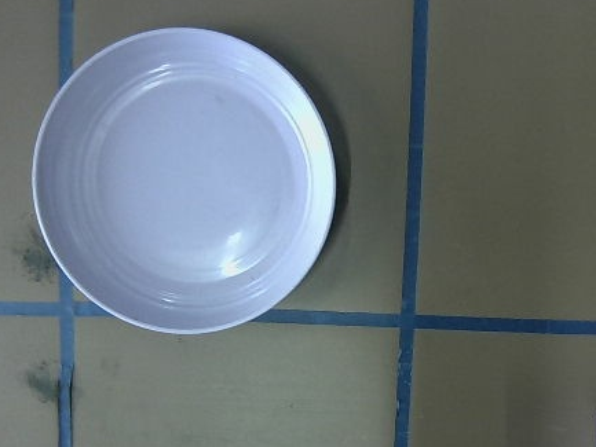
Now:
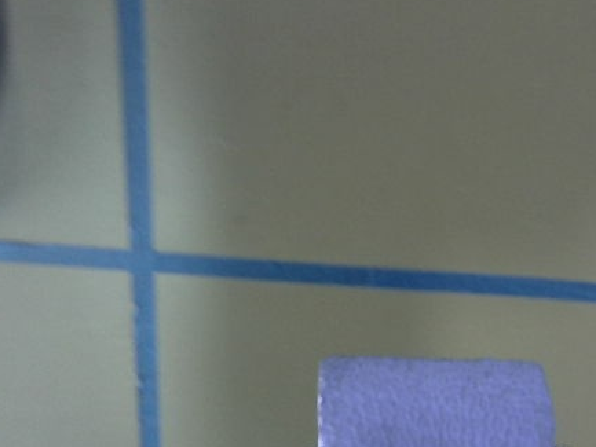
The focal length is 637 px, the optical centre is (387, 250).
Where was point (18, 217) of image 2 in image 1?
[338, 296]
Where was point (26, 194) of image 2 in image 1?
[344, 281]
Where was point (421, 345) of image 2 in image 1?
[585, 374]
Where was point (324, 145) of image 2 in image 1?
[518, 243]
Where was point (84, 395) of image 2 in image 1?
[364, 416]
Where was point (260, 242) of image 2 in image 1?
[480, 306]
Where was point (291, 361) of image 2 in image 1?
[498, 387]
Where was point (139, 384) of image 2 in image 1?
[400, 407]
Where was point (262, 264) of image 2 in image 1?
[480, 320]
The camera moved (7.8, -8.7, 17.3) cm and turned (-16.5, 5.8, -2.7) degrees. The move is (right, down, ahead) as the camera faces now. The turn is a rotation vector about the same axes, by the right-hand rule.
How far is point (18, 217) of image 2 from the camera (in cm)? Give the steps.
In image 1: (338, 296)
Lens distortion: small
Without the rotation = (338, 296) rotated by (16.5, -5.8, 2.7) degrees = (272, 106)
Shift in x = 272 - 18 = 254 px
Pixels from centre = 272 - 387 = -115 px
Depth = (focal length * move right - pixels from centre * move ahead) / shift = (637 * 7.8 - (-115) * 17.3) / 254 = (4968.6 - (-1989.5)) / 254 = 6958.1 / 254 = 27.4 cm
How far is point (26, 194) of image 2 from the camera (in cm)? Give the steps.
In image 1: (344, 281)
Lens distortion: small
Without the rotation = (344, 281) rotated by (16.5, -5.8, 2.7) degrees = (279, 90)
Shift in x = 279 - 26 = 253 px
Pixels from centre = 279 - 387 = -108 px
Depth = (focal length * move right - pixels from centre * move ahead) / shift = (637 * 7.8 - (-108) * 17.3) / 253 = (4968.6 - (-1868.4)) / 253 = 6837 / 253 = 27.0 cm
